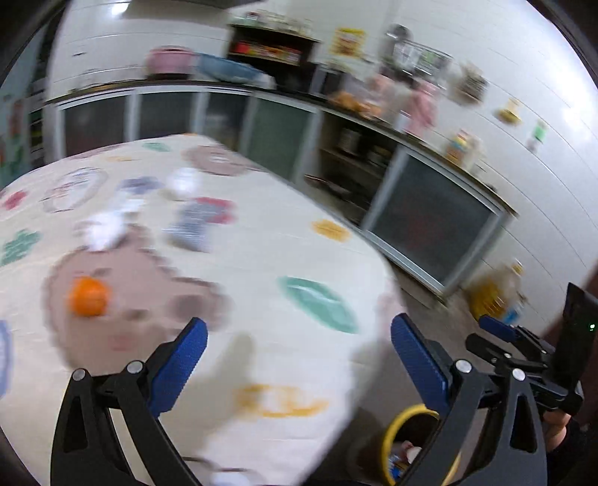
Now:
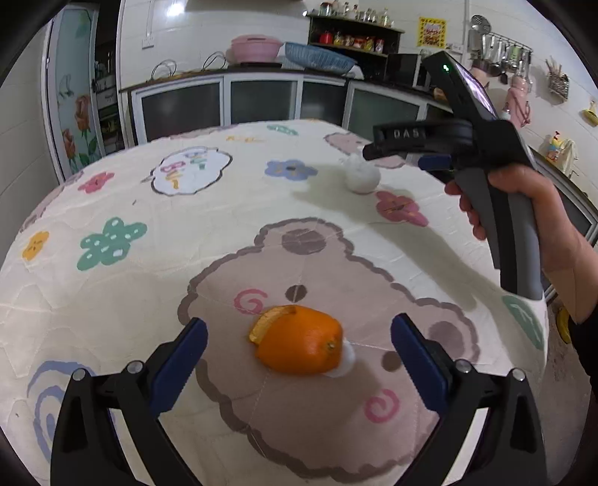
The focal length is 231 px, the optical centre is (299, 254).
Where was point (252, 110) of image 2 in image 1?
[158, 121]
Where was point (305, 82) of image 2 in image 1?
[210, 93]
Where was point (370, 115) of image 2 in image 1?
[270, 123]
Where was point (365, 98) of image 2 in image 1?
[266, 107]
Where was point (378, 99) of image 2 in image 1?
[279, 108]
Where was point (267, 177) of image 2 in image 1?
[120, 193]
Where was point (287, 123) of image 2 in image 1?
[166, 139]
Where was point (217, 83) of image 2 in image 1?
[128, 95]
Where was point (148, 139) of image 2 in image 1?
[65, 151]
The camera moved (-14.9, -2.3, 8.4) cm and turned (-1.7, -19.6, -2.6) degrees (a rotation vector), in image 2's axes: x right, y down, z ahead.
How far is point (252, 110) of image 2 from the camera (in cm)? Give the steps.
In image 1: (158, 121)
Lens distortion: too large to triangulate
Estimated depth ≈ 109.7 cm
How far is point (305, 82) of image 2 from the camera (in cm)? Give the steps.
In image 1: (210, 93)
Lens distortion: too large to triangulate
Estimated depth ≈ 113.0 cm
